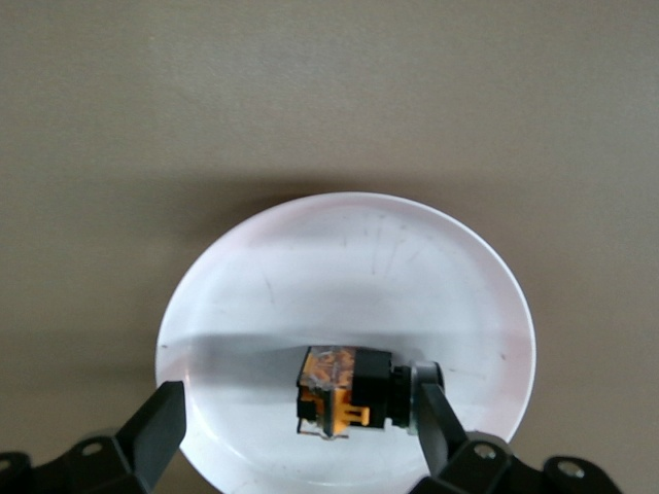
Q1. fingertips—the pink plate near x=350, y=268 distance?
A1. 6.4 cm.

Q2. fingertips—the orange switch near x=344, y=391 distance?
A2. 2.2 cm.

